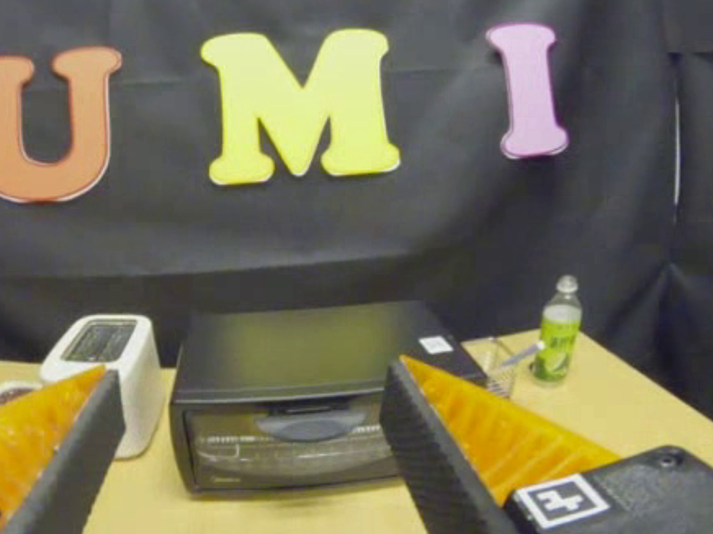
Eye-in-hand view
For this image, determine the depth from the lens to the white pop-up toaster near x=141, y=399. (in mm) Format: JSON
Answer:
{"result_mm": 607}
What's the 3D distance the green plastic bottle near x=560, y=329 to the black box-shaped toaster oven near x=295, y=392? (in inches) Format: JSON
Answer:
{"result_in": 16.9}
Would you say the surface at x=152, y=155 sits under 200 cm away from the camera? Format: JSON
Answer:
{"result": true}
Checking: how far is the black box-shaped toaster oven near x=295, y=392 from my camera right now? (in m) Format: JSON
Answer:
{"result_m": 0.512}
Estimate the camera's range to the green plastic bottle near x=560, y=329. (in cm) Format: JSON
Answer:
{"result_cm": 74.3}
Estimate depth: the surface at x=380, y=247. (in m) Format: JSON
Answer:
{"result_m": 0.963}
